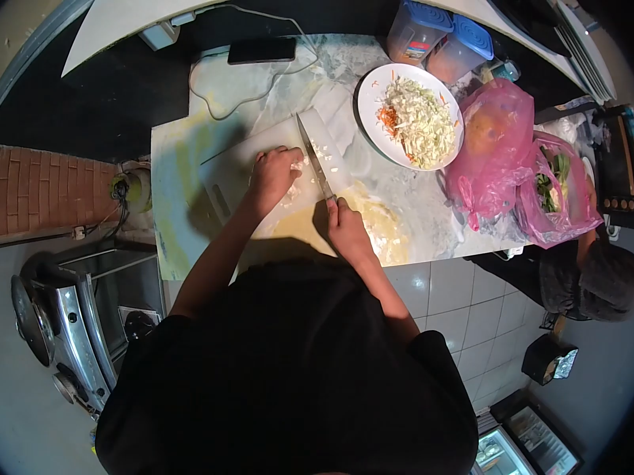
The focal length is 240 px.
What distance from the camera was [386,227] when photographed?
524mm

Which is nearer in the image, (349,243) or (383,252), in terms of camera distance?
(349,243)

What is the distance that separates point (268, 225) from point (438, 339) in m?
0.402

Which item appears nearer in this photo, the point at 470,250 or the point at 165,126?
the point at 165,126

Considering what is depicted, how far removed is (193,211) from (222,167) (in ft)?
0.395

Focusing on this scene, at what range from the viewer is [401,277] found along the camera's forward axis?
150.4cm

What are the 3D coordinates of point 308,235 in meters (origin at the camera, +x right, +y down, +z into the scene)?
(-0.018, -0.005, 0.517)

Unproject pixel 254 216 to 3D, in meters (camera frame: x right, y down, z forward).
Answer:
(-0.098, -0.033, 0.375)

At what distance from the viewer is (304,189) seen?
1.652 feet

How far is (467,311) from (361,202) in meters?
1.660

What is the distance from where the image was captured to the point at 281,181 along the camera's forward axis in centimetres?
38.6

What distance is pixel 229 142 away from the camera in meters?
0.484

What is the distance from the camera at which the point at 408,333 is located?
0.352 m

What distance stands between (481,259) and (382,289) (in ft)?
3.997

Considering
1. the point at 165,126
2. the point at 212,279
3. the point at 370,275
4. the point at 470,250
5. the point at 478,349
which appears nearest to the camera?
the point at 212,279

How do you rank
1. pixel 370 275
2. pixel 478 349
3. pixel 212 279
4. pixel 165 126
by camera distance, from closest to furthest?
pixel 212 279
pixel 370 275
pixel 165 126
pixel 478 349

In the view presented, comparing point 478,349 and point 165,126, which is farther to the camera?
point 478,349

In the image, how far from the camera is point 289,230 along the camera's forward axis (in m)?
0.516

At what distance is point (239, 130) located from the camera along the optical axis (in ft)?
1.582

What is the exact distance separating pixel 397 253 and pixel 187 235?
0.486m

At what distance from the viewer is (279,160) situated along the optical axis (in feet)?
1.275

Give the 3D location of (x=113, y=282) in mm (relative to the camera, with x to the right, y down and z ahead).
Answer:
(-1470, 333, 1296)

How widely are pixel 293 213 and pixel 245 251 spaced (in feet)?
0.468
